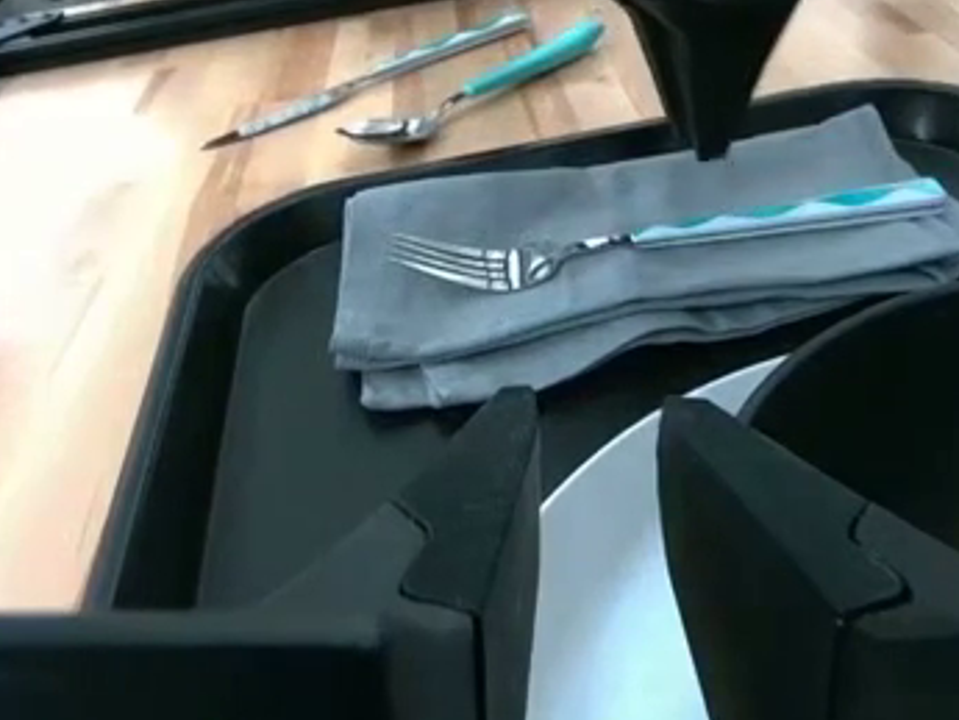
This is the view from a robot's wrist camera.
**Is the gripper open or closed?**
The gripper is open, with a gap between its two black fingers.

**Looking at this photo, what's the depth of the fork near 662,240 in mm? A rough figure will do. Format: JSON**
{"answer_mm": 338}

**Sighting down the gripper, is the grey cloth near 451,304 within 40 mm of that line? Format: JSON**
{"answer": false}

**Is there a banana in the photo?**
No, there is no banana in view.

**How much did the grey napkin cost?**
The photo can't show what the napkin cost, so I can't tell.

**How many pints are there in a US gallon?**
There are eight pints in a US gallon.

